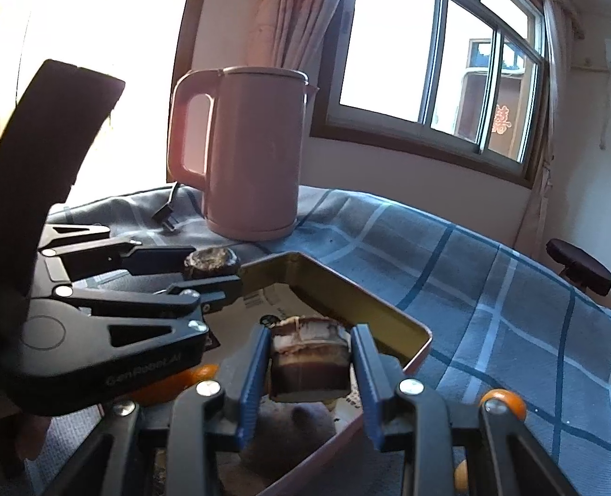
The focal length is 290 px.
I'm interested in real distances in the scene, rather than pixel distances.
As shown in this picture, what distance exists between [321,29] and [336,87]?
0.280 metres

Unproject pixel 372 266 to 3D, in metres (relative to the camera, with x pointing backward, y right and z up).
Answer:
(-0.349, 0.082, -0.022)

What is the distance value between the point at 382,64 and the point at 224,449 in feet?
4.782

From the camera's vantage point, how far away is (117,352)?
2.87 inches

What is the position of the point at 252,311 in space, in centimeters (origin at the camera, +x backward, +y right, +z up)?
(-24.3, -4.6, -5.4)

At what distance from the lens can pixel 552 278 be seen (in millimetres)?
278

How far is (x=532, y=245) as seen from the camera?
179.2 centimetres

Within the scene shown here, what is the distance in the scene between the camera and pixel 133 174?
96.8cm

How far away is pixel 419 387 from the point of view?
74 millimetres

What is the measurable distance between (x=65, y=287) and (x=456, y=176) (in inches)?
67.50

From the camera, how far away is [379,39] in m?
1.053

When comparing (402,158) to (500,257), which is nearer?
(500,257)

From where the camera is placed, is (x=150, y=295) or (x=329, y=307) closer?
(x=150, y=295)

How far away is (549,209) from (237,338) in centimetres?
262.2

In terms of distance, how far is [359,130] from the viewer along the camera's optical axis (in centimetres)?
115.0

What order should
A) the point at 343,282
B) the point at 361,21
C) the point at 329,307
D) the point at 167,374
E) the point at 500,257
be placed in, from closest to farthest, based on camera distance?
the point at 167,374 < the point at 343,282 < the point at 329,307 < the point at 500,257 < the point at 361,21

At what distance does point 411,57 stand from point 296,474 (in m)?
1.582

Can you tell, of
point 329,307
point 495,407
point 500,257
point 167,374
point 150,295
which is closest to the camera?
point 495,407

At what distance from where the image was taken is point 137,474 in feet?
0.149

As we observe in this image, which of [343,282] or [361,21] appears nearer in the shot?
[343,282]

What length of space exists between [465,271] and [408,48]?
1.332 metres

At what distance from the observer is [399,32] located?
105.9cm

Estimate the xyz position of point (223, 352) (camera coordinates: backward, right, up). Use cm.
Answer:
(-19.9, -6.1, -7.7)
